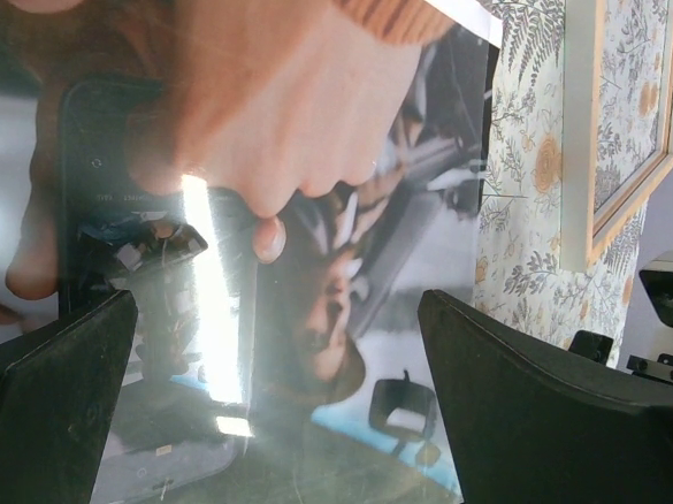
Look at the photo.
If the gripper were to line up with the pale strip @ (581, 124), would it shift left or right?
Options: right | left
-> right
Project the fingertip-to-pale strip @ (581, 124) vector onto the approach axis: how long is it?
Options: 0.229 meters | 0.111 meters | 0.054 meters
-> 0.229 meters
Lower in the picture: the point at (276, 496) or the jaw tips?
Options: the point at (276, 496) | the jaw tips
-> the point at (276, 496)
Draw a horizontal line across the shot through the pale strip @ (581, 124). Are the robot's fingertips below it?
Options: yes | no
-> yes
